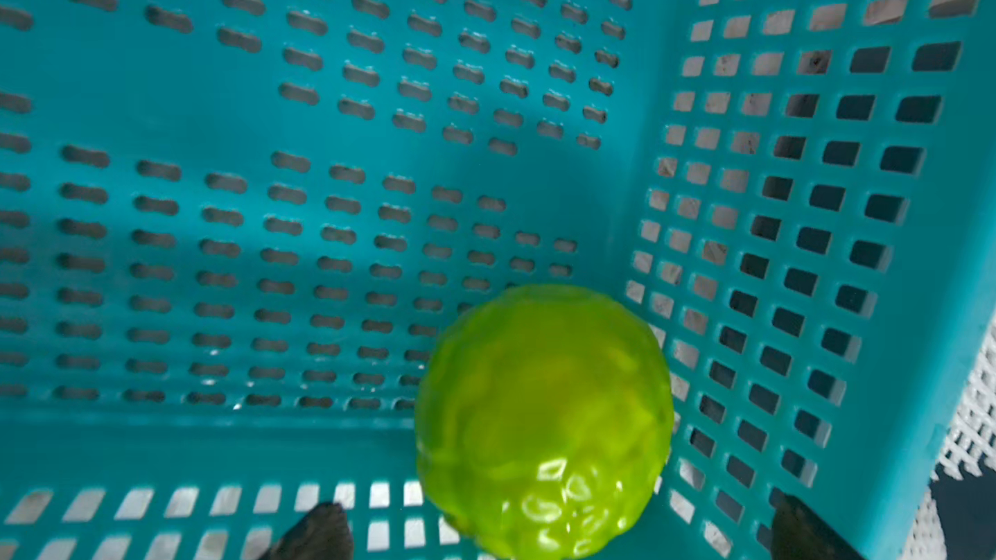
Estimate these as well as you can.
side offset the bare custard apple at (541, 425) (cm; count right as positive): -0.5
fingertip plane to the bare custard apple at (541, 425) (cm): 1.8
